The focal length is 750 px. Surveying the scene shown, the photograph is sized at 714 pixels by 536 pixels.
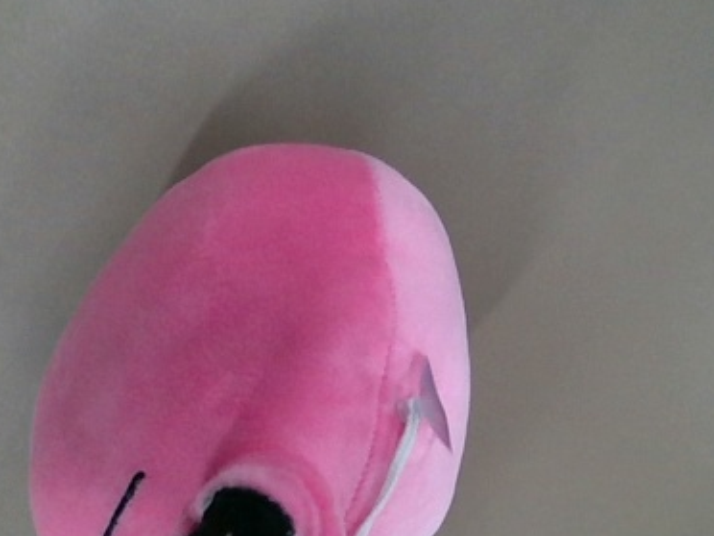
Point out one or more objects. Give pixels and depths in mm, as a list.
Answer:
- pink toy [242, 346]: 175 mm

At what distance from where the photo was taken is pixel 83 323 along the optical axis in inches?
7.80

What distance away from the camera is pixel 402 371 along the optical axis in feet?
0.63

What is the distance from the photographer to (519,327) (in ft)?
1.17

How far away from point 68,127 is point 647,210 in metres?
0.25

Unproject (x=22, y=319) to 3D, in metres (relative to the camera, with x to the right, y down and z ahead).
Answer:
(-0.147, 0.023, 0.313)

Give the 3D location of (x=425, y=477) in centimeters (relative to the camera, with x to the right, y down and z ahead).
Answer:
(1.8, 5.6, 19.8)

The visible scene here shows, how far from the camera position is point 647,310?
36.6 cm

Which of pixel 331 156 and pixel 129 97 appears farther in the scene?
pixel 129 97

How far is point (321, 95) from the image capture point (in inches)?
11.91

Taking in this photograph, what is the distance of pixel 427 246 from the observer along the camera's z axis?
22.0 centimetres

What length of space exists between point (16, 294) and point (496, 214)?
0.21 metres

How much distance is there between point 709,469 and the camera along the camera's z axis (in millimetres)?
411

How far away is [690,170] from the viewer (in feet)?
1.12

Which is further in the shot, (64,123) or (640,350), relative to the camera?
(640,350)

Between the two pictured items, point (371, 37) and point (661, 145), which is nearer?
point (371, 37)

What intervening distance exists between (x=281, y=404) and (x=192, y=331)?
29 mm

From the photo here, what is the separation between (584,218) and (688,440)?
147 millimetres
